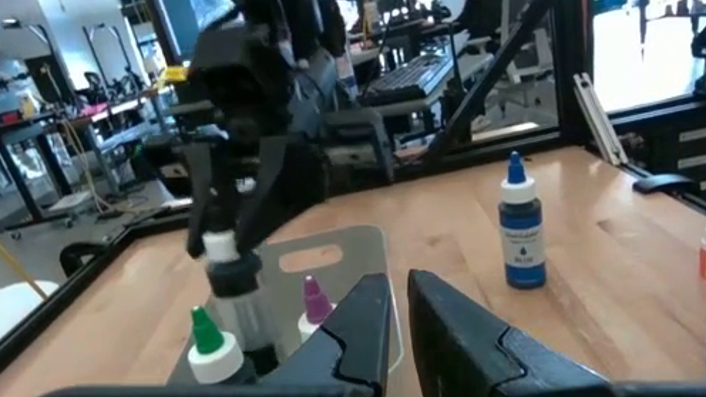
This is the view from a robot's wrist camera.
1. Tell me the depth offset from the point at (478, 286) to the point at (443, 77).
0.612 m
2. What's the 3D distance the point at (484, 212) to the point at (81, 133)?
4.457 m
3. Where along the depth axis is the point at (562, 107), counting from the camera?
0.685 m
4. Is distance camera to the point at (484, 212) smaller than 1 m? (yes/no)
yes
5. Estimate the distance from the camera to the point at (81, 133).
4.128 m
